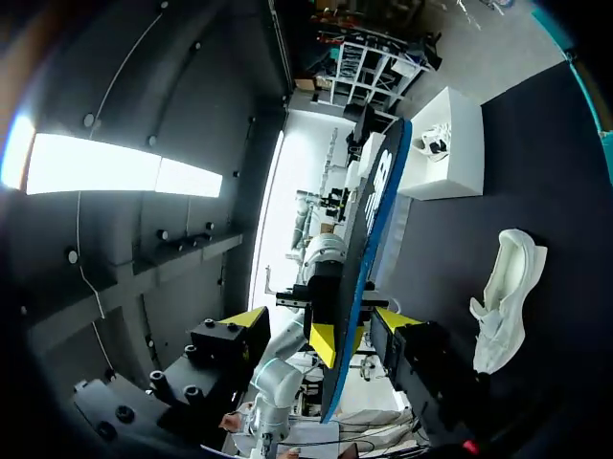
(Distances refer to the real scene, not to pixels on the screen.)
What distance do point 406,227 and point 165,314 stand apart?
3.773 metres

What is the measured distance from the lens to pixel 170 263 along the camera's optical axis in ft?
7.037

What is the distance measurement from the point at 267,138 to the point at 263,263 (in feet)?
10.520

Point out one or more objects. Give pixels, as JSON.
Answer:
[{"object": "insole", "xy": [378, 191]}]

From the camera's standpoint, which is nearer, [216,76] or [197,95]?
[197,95]

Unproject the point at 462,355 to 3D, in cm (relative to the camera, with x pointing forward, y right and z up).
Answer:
(34.3, 35.2, -30.0)

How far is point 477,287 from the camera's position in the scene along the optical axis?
1.234 feet

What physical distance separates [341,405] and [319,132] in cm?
612.7

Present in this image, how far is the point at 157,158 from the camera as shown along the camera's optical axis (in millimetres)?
1086

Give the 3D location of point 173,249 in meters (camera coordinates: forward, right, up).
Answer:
(2.480, -2.254, -0.211)

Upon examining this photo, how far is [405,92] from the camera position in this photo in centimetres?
301.4

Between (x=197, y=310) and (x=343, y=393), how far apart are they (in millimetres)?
3591

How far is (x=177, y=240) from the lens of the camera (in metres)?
2.746

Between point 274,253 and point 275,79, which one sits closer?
point 275,79

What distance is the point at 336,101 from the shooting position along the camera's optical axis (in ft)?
13.724

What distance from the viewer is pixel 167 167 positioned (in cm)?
123.6

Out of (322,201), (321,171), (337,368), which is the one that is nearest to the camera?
(337,368)

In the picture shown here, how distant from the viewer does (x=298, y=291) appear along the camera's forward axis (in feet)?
0.761
